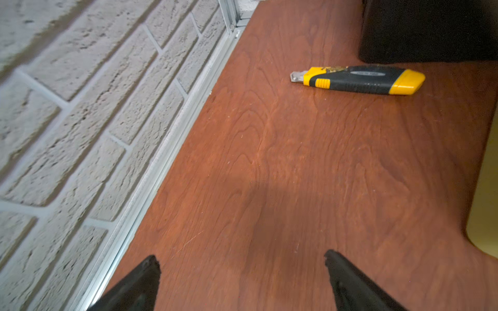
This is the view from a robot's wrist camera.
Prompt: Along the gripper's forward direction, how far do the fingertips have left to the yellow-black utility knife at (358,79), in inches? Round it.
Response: 7 inches.

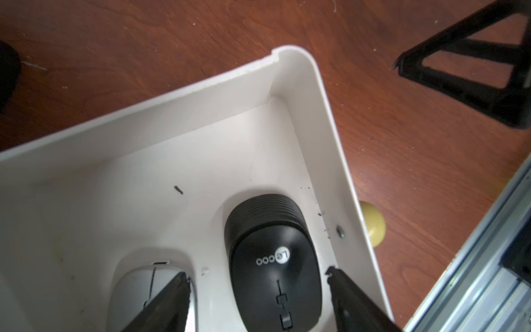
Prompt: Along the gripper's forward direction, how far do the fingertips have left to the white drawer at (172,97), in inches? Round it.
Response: 1 inch.

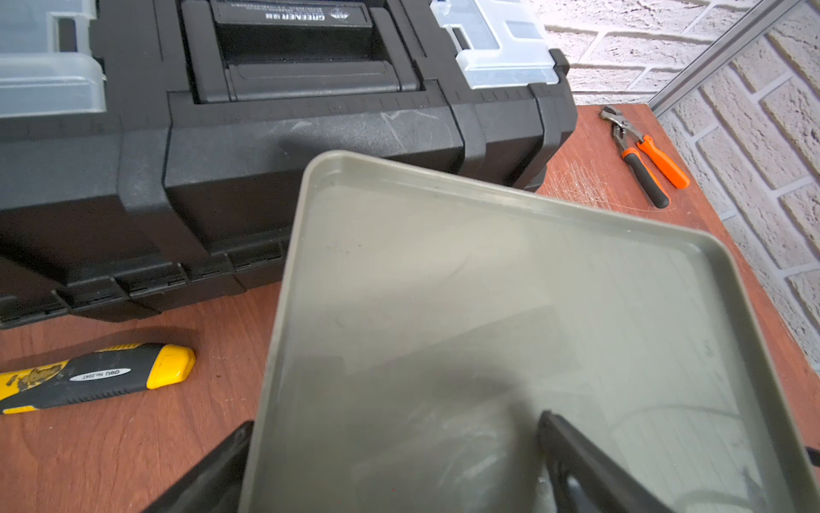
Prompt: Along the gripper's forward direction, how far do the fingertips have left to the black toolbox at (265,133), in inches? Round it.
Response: 4 inches.

